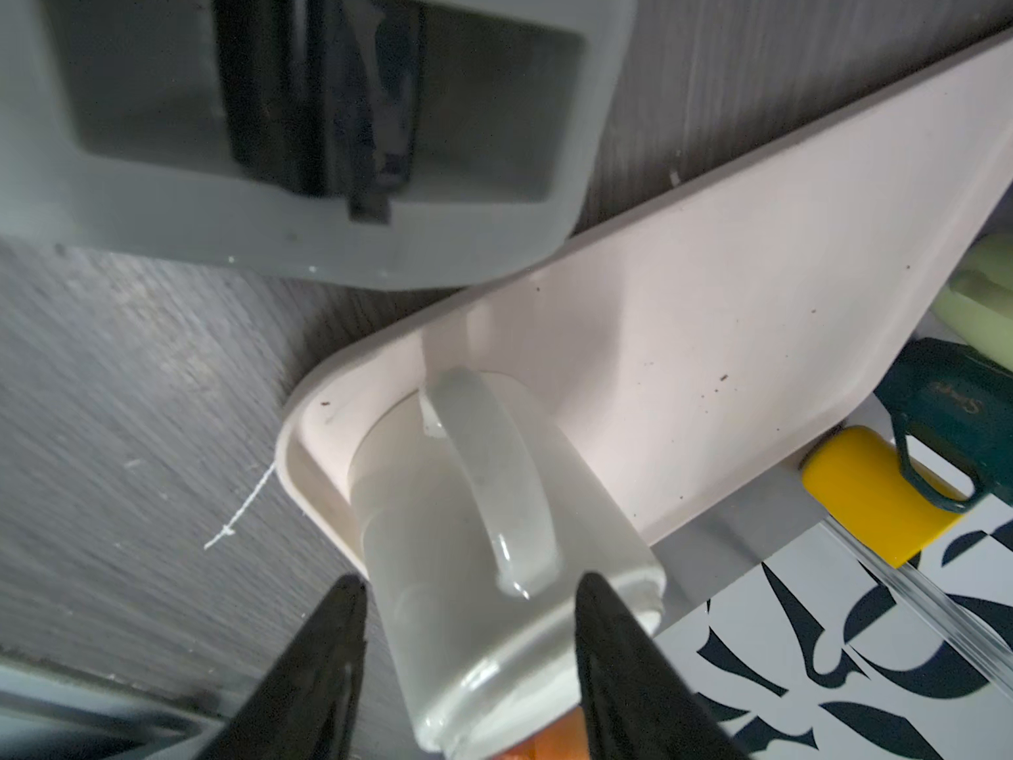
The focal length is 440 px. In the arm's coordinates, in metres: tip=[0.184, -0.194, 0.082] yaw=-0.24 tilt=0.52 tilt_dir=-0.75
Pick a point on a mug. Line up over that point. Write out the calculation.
Mug: pixel (454, 573)
Going straight down, the gripper lands at: (369, 391)
Gap right in the image ≈ 0.003 m
Gap up in the image ≈ -0.012 m
Image right, in the arm's axes = (cos(yaw), sin(yaw)) = (cos(-0.24), sin(-0.24)) = (0.971, -0.238)
Image up, in the arm's axes = (-sin(yaw), cos(yaw)) = (0.238, 0.971)
Move = gap right × image right + gap up × image up = 0.003 × (0.971, -0.238) + (-0.012) × (0.238, 0.971) = (0.000, -0.012) m
New position = tip + move = (0.184, -0.194) + (0.000, -0.012) = (0.184, -0.206) m
Length of the move = √(0.000² + (-0.012)²) = 0.012 m
Already lined up (within 0.02 m)? 0.012 < 0.02, so yes
